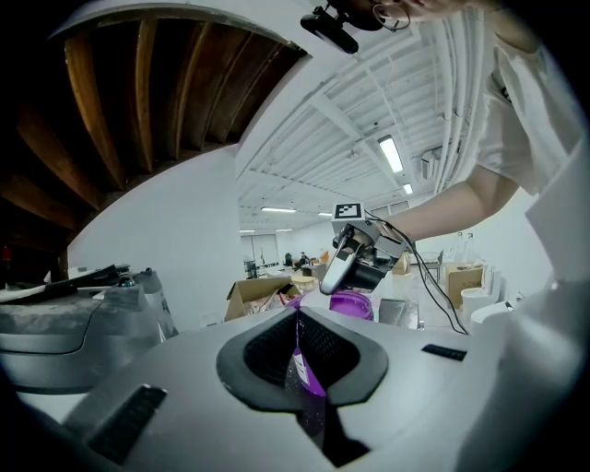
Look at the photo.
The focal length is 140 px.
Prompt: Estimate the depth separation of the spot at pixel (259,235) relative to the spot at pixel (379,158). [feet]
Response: 7.9 feet.

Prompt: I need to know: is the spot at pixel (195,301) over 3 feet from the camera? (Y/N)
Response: Y.

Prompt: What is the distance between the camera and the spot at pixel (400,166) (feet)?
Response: 6.4 feet.

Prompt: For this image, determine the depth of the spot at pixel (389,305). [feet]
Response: 1.5 feet.

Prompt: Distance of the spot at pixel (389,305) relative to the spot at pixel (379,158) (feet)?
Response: 8.6 feet.

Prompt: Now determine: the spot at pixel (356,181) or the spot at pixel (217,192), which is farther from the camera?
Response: The spot at pixel (356,181).

